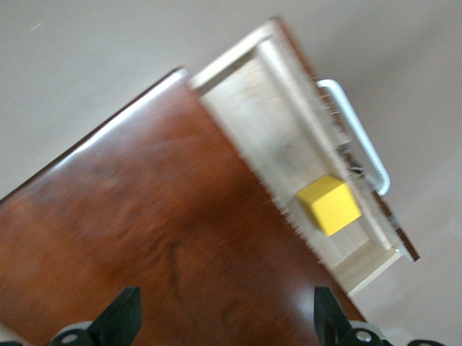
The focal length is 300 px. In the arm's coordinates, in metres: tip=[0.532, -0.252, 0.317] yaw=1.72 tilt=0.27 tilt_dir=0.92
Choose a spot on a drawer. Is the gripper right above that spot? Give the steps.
Drawer: pixel (259, 126)
Going straight down, the gripper lands at: (211, 217)
Offset right in the picture ~ 0.068 m
Offset up in the picture ~ 0.072 m
Picture right, in the arm's axes = (cos(yaw), sin(yaw)) = (cos(1.72), sin(1.72)) = (-0.149, 0.989)
Picture up, in the arm's axes = (-sin(yaw), cos(yaw)) = (-0.989, -0.149)
Move = offset right * picture right + offset up * picture up = 0.068 * (-0.149, 0.989) + 0.072 * (-0.989, -0.149) = (-0.081, 0.057) m
New position = tip + move = (0.532, -0.252) + (-0.081, 0.057) = (0.451, -0.195) m
Length of the move = sqrt((-0.081)**2 + 0.057**2) = 0.099 m
Lined up (within 0.02 m)? 0.099 >= 0.02, so no
